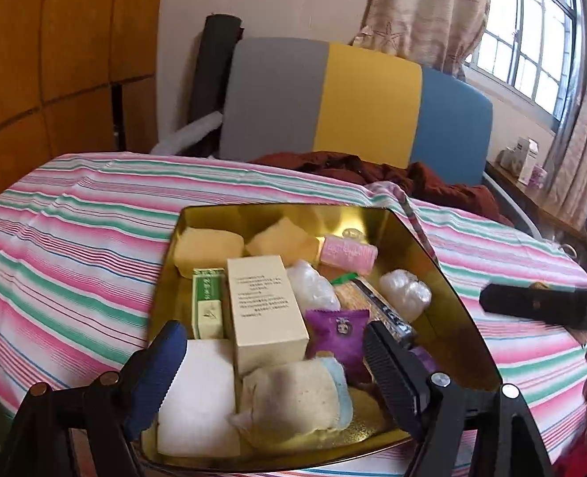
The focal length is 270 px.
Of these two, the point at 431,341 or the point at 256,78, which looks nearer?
the point at 431,341

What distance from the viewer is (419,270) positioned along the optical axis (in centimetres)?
29.5

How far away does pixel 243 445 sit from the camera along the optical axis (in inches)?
5.94

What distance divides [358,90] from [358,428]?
103.3 centimetres

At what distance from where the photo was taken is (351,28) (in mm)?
946

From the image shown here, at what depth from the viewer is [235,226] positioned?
33.0 centimetres

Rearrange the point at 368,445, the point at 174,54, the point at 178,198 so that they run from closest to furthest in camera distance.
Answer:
1. the point at 368,445
2. the point at 178,198
3. the point at 174,54

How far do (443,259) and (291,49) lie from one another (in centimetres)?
95.0

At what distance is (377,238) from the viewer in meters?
0.377

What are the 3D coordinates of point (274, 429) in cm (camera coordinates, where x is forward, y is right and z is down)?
(13.7, -0.9, 11.7)

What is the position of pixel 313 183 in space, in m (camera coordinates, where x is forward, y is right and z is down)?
(0.509, 0.038, -0.104)

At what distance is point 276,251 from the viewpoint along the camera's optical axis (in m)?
0.295

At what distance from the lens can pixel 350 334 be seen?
20.8cm

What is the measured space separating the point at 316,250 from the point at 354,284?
0.061 meters

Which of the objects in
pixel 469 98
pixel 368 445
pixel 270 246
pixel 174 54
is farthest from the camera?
pixel 174 54

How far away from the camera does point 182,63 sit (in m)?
1.115

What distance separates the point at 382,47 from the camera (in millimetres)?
946

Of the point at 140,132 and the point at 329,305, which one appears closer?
the point at 329,305

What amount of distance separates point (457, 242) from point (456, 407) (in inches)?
17.92

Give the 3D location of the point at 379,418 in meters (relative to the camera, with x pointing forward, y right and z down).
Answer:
(0.182, 0.075, 0.148)

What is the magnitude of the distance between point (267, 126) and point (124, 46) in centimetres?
77.8

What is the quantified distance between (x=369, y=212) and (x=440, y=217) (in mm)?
235

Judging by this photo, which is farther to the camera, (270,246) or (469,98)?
(469,98)
